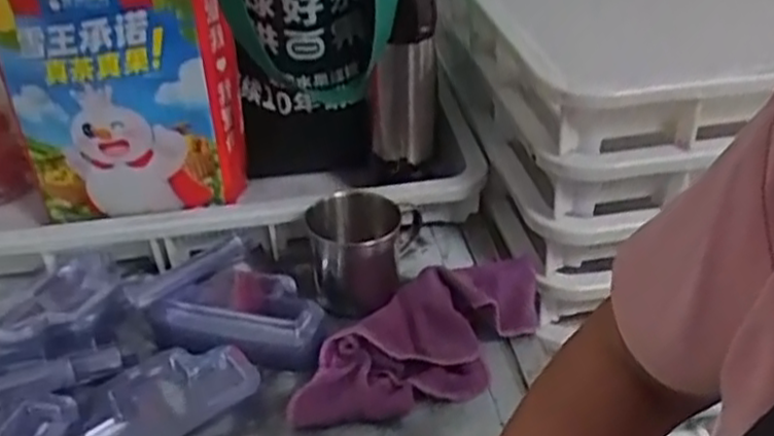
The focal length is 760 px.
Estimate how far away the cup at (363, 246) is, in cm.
66.9
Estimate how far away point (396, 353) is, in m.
0.58
